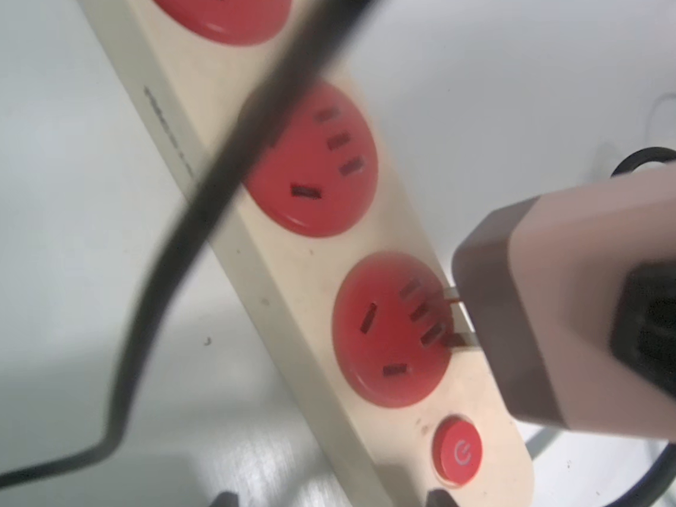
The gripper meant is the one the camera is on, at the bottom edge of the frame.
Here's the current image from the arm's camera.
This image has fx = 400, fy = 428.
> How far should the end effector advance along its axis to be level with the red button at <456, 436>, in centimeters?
1.2 cm
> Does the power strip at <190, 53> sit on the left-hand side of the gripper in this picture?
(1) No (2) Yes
(2) Yes
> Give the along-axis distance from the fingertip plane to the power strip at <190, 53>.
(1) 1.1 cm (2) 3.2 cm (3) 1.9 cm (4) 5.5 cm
(2) 3.2 cm
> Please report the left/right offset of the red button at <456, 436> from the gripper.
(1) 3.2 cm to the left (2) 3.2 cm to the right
(2) 3.2 cm to the right
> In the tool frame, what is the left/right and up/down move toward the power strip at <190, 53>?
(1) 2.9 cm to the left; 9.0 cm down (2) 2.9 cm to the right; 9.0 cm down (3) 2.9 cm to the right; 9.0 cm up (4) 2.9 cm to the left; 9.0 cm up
(4) 2.9 cm to the left; 9.0 cm up
